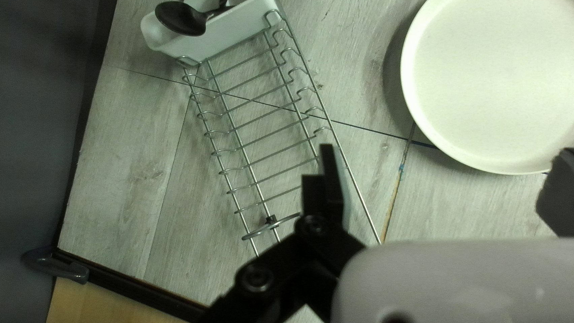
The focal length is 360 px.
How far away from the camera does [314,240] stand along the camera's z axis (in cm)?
10.0

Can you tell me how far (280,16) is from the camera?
47.4cm

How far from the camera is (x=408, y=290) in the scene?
0.07m

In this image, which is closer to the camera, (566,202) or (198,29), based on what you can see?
(566,202)

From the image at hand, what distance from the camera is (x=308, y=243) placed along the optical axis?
0.10 metres

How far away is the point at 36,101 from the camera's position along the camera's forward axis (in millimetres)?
527

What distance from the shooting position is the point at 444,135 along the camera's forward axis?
0.45 meters

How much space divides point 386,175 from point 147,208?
1.143 feet

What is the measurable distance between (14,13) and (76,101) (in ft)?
0.47

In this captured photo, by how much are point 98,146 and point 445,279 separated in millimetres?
594

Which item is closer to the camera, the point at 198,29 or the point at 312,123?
the point at 198,29

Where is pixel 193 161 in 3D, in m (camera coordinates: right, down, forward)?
(-0.135, 0.000, 0.528)

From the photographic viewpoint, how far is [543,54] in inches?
16.63

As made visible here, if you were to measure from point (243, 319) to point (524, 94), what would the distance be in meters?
0.46

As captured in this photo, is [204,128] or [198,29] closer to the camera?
[198,29]

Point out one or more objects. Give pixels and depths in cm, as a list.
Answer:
- dark spoon [182, 18]: 36.8 cm
- white holder [232, 29]: 45.1 cm

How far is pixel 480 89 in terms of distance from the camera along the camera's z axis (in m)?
0.44

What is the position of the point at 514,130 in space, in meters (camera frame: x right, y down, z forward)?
(0.273, -0.037, 0.429)
